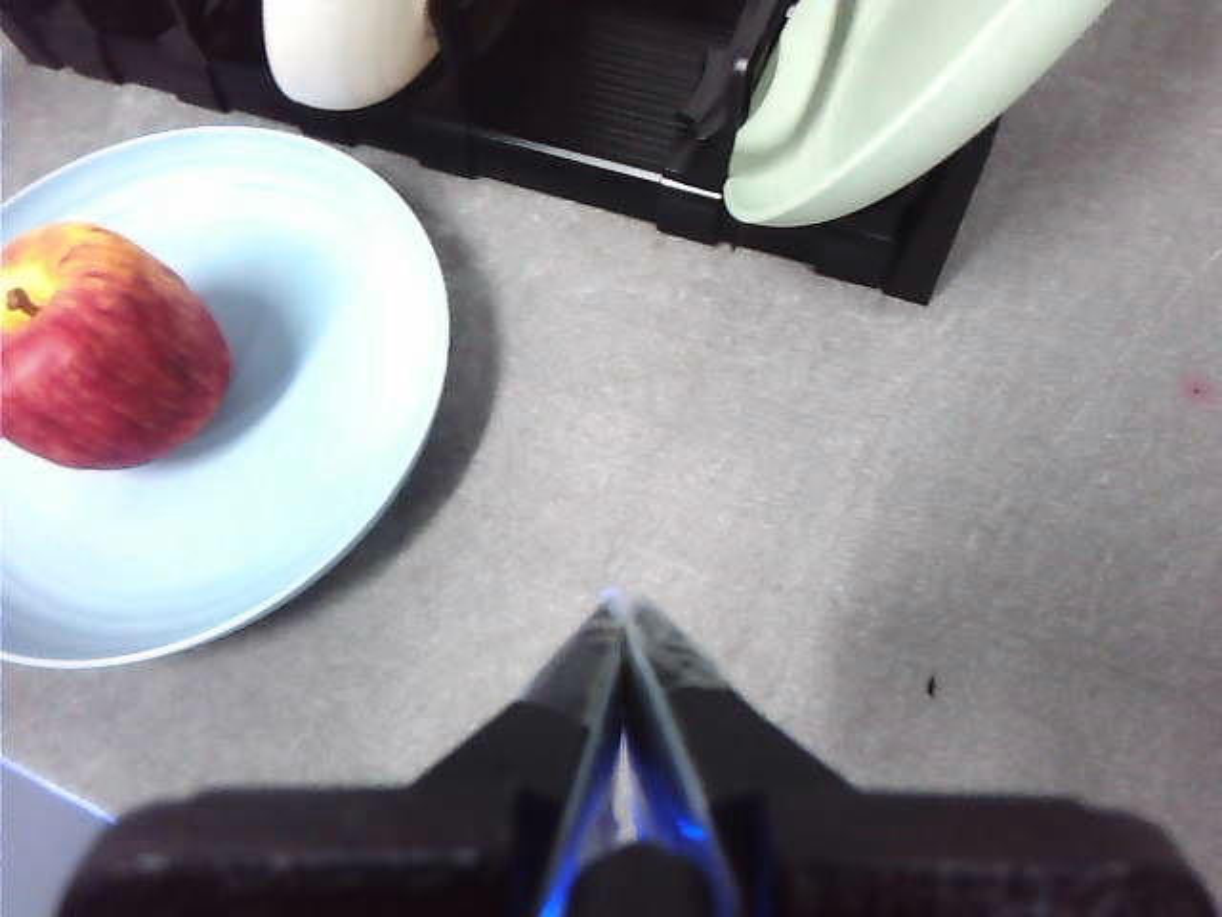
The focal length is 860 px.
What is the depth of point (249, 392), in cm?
30.4
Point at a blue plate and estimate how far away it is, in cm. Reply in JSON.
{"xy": [142, 562], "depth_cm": 28.0}
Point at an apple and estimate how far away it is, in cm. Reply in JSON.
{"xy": [111, 352], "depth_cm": 24.5}
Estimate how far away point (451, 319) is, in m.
0.32
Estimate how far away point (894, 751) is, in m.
0.25
